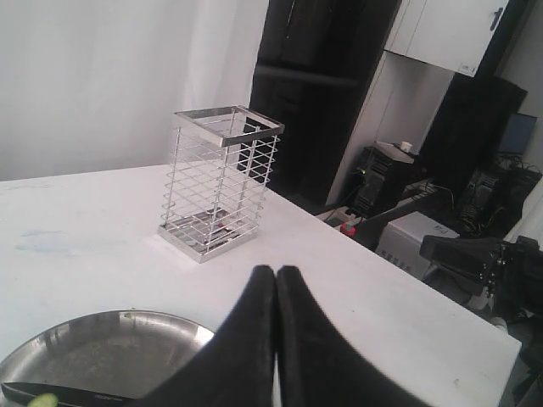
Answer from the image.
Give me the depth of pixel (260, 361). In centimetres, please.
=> 7.1 cm
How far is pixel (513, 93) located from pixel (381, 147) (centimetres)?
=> 108.7 cm
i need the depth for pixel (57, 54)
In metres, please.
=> 0.712 m
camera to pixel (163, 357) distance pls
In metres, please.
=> 0.451 m
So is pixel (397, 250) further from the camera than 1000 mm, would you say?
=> Yes
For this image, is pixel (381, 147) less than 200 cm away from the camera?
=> No
